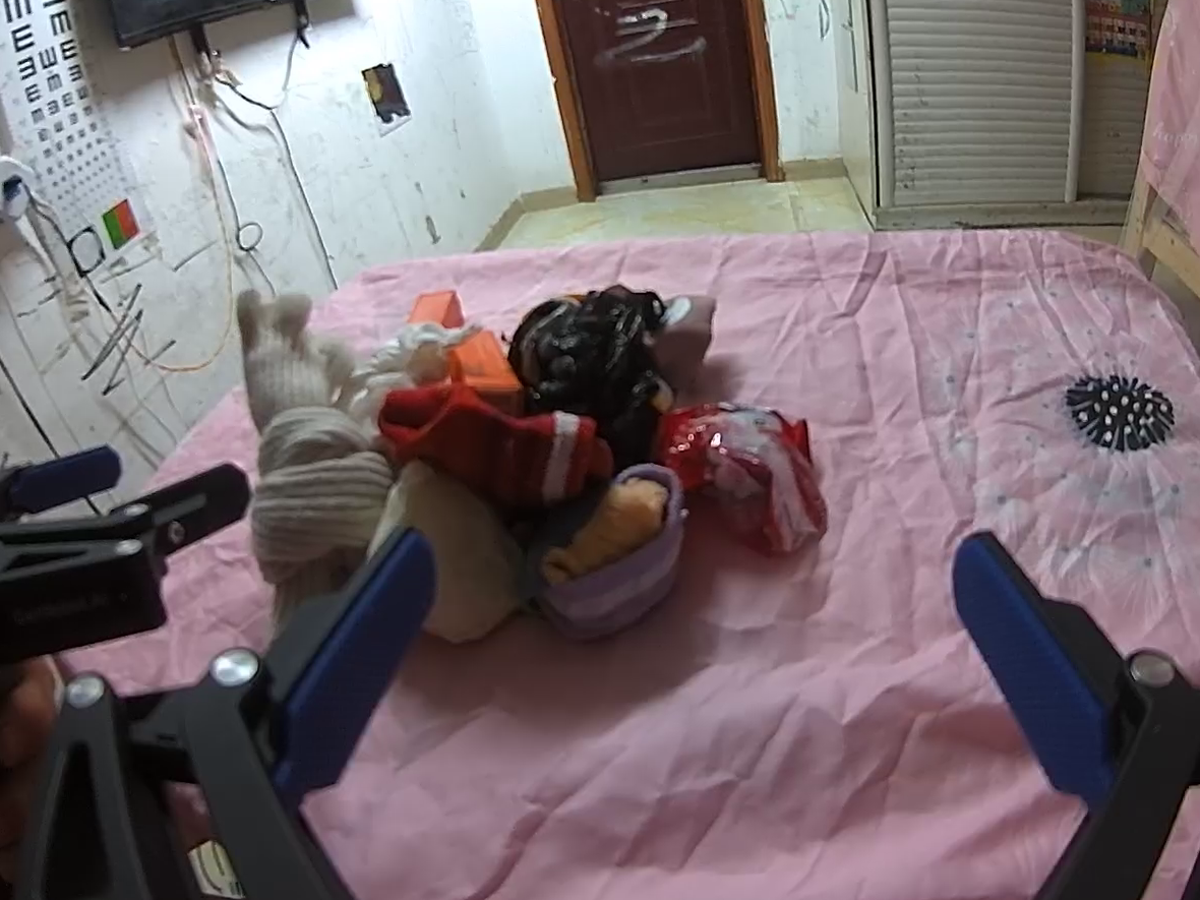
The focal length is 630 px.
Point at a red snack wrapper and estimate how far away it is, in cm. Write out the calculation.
Pixel: (744, 458)
Edges: (723, 404), (756, 548)
Size in pixels = √((756 - 723)² + (548 - 404)²) = 148 px
True size ≈ 5.1 cm
Depth = focal length · true size / size in pixels = 630 · 5.1 / 148 = 21.7 cm
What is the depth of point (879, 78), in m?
1.760
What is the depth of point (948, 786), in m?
0.128
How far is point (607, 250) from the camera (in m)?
0.402
